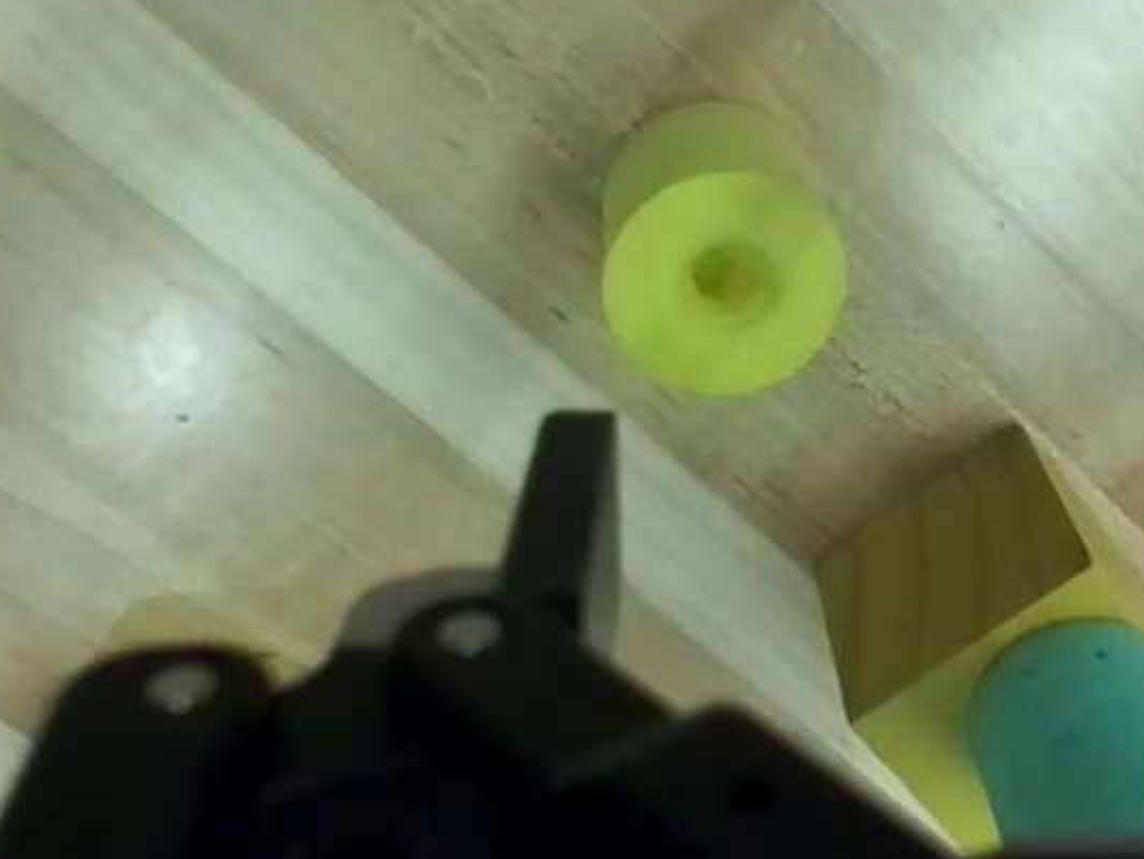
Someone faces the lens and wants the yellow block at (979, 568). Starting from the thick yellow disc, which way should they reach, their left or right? left
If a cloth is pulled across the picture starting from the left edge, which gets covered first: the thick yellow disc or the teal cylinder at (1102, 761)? the thick yellow disc
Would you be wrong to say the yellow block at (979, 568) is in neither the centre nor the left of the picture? no
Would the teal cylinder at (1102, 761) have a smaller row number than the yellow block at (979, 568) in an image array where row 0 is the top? no
